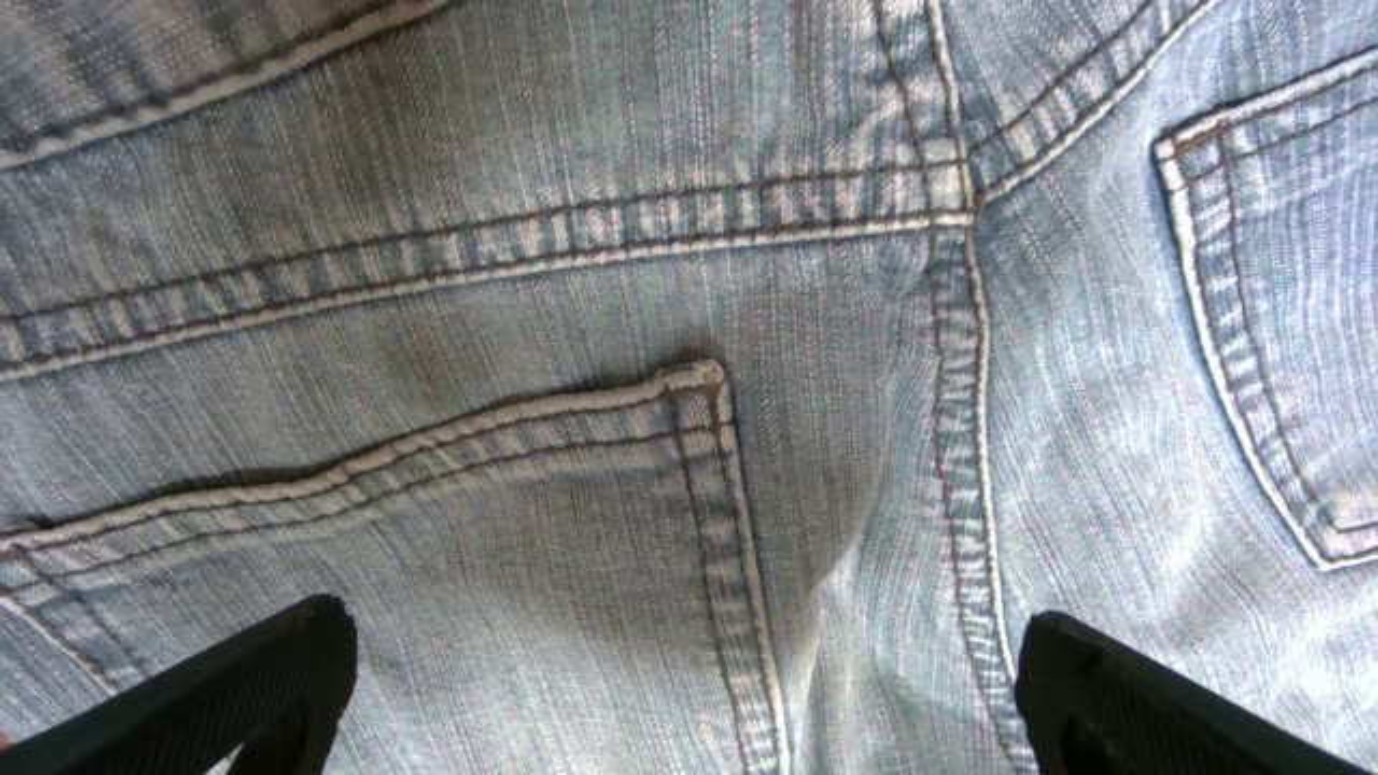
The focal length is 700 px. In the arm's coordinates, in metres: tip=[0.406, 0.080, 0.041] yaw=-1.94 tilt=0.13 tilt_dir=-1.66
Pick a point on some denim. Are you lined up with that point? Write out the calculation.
Denim: at (715, 343)
Spot straight below the gripper: (657, 459)
Gap right in the image ≈ 0.011 m
Gap up in the image ≈ 0.025 m
Image right, in the arm's axes = (cos(yaw), sin(yaw)) = (cos(-1.94), sin(-1.94)) = (-0.361, -0.933)
Image up, in the arm's axes = (-sin(yaw), cos(yaw)) = (0.933, -0.361)
Move = gap right × image right + gap up × image up = 0.011 × (-0.361, -0.933) + 0.025 × (0.933, -0.361) = (0.019, -0.019) m
Target = tip + move = (0.406, 0.080) + (0.019, -0.019) = (0.425, 0.061) m
Length of the move = √(0.019² + (-0.019)²) = 0.027 m
Lined up (within 0.02 m)? 0.027 ≥ 0.02, so no
